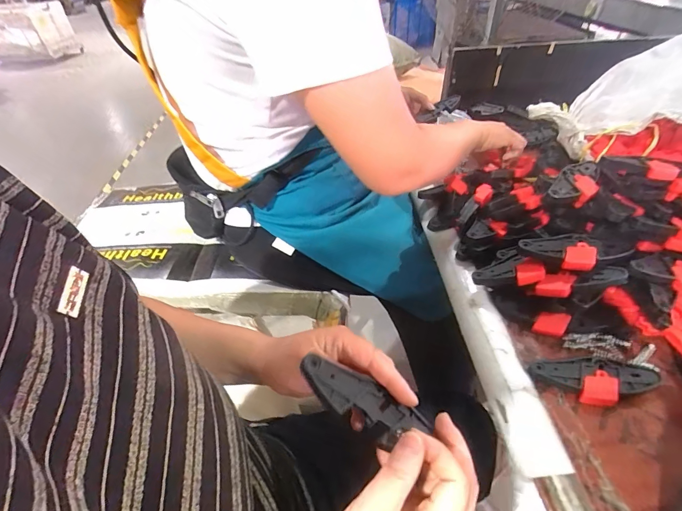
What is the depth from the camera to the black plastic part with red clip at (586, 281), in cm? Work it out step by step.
Edge pixels: (533, 288), (627, 277)
True size parallel to the image plane ≈ 10.9 cm
Apparent size = √((627 - 533)² + (288 - 277)²) = 95 px
Focal length ≈ 350 px
Distance from the camera = focal length × true size / apparent size = 350 × 10.9 / 95 = 40.2 cm
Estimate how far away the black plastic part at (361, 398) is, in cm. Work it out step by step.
Edge pixels: (308, 353), (430, 434)
True size parallel to the image plane ≈ 11.3 cm
Apparent size = √((430 - 308)² + (434 - 353)²) = 146 px
Distance from the camera = focal length × true size / apparent size = 350 × 11.3 / 146 = 27.1 cm
